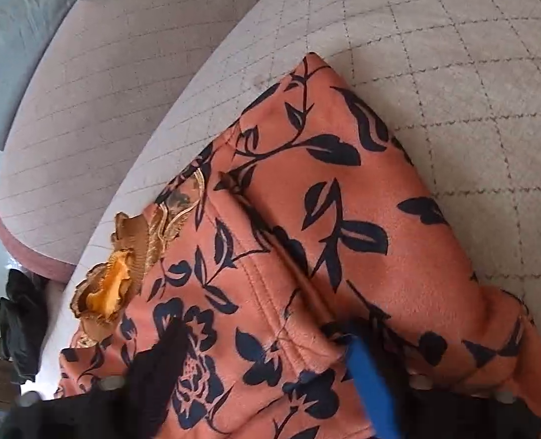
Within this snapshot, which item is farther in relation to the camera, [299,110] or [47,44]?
[47,44]

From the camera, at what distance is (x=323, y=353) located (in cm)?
10.5

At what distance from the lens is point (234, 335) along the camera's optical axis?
137mm

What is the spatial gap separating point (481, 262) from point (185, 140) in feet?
0.847

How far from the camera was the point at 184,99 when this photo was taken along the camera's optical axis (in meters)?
0.317

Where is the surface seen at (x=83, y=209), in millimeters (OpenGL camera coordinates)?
(-293, 19, -417)

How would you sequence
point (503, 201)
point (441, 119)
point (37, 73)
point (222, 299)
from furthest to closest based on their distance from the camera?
point (37, 73) → point (222, 299) → point (441, 119) → point (503, 201)

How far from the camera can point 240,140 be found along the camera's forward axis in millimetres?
183

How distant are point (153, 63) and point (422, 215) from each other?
0.365 meters

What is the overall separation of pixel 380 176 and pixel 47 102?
0.443 m

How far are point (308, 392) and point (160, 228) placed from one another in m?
0.170

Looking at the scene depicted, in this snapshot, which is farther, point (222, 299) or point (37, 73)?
point (37, 73)

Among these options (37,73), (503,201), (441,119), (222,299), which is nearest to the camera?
(503,201)

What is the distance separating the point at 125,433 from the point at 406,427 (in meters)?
0.078

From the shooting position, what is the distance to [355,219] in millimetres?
123

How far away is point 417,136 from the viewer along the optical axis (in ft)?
0.410

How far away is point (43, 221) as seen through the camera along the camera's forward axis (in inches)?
15.81

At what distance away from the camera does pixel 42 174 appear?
36.5 cm

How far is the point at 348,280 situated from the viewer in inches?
4.65

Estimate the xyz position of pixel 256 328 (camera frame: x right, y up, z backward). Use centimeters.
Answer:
(-0.6, -4.8, -12.9)

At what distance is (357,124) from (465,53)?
0.074 meters

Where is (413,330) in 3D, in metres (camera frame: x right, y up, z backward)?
(0.050, -0.038, -0.094)
